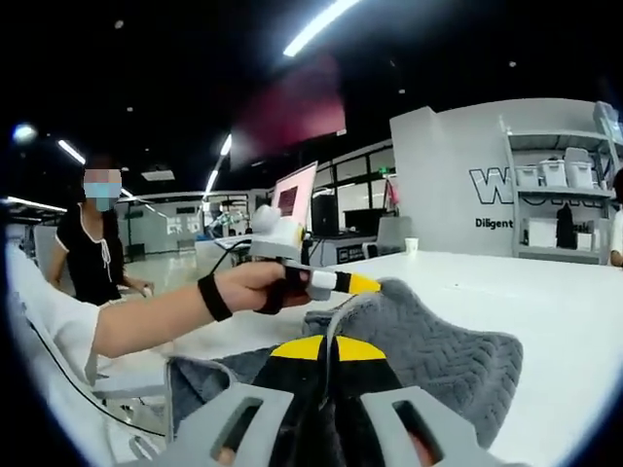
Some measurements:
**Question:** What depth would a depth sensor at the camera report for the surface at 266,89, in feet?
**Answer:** The distance between the lens and the surface at 266,89 is 2.2 feet.

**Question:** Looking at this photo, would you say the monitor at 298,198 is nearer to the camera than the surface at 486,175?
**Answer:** yes

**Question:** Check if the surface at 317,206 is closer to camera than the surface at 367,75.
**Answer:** no

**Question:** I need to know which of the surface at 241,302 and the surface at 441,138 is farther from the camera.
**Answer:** Seen from the camera, of the surface at 241,302 and the surface at 441,138 the further one is the surface at 441,138.

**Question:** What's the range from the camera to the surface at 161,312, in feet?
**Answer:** The surface at 161,312 appears at a camera distance of 0.6 feet.

